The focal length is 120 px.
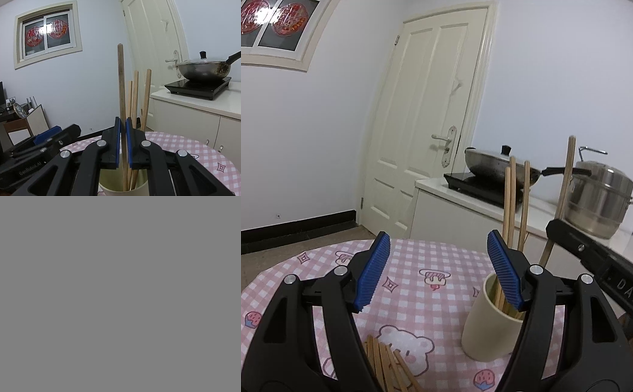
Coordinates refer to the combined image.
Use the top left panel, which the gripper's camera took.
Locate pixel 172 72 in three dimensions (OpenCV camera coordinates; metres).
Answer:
(0.490, -0.237, 1.004)

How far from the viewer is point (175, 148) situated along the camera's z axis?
27.4 centimetres

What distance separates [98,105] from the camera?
5.226 ft

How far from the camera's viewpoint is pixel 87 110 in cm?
155.2

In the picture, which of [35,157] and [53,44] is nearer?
[35,157]

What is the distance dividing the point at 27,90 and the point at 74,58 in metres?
0.78

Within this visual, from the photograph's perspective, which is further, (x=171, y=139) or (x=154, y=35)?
(x=154, y=35)

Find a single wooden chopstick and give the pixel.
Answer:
[121,84]

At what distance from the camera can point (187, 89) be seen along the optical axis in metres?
0.45

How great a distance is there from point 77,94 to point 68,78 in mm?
244

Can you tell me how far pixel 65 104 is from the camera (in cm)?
142.8

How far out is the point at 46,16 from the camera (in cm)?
115.1

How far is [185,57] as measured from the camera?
32.09 inches

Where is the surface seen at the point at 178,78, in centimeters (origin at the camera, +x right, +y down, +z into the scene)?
(52.4, -17.1, 95.9)

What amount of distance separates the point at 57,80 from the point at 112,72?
0.75 metres

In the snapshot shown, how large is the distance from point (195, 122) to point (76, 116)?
144.0 cm

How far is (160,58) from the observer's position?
1097mm

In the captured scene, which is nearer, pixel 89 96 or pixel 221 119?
pixel 221 119
